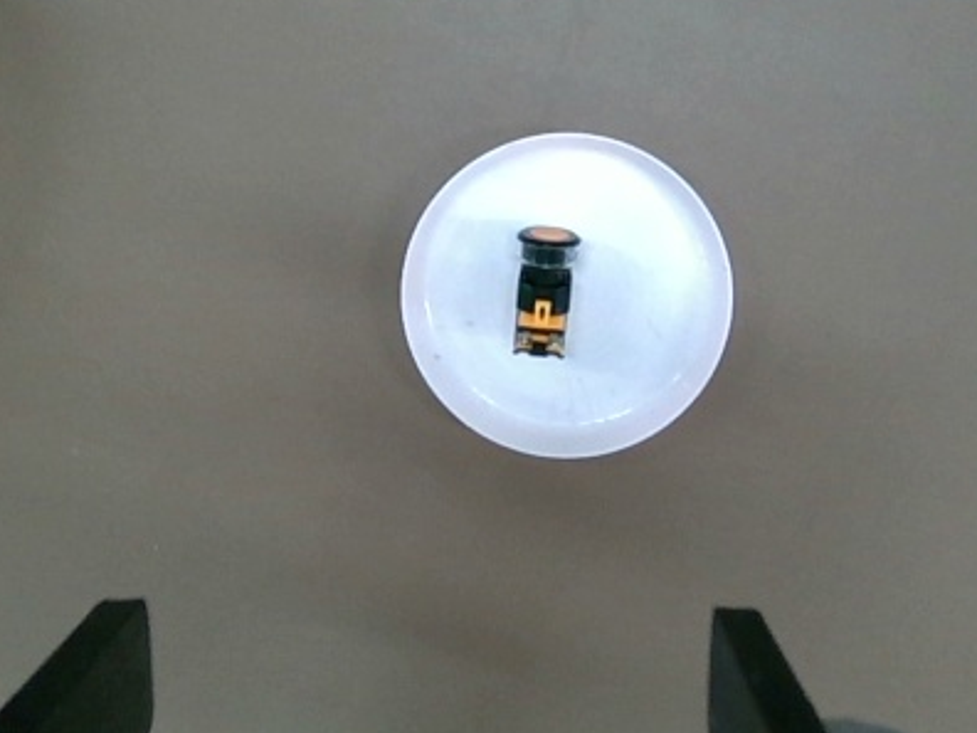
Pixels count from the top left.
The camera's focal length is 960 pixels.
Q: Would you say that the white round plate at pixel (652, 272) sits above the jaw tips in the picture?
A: yes
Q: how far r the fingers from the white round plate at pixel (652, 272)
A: approximately 39.6 cm
